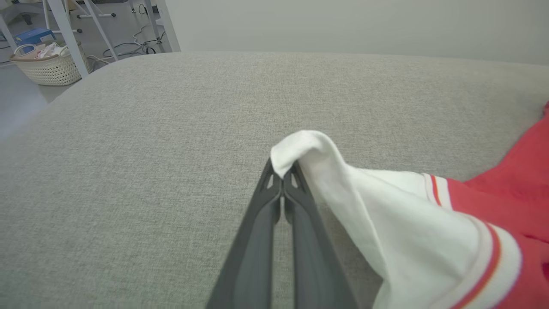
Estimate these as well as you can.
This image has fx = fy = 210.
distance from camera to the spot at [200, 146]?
0.194 m.
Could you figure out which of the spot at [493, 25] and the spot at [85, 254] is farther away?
The spot at [493, 25].
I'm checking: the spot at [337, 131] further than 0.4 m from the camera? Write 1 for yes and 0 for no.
0
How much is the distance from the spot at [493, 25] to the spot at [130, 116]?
0.774 m.
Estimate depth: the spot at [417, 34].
0.514 m.
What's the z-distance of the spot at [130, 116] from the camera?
0.229 m.
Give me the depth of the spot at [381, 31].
0.522 m.
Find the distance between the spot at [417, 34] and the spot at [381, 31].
0.089 m.
